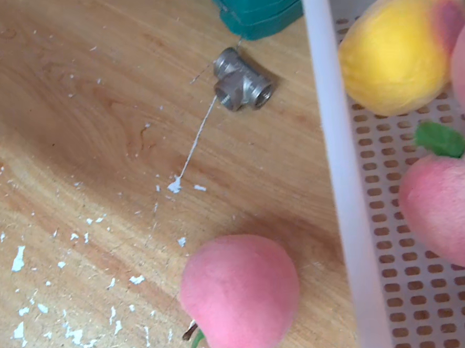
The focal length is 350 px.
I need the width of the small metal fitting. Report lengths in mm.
About 52 mm across.
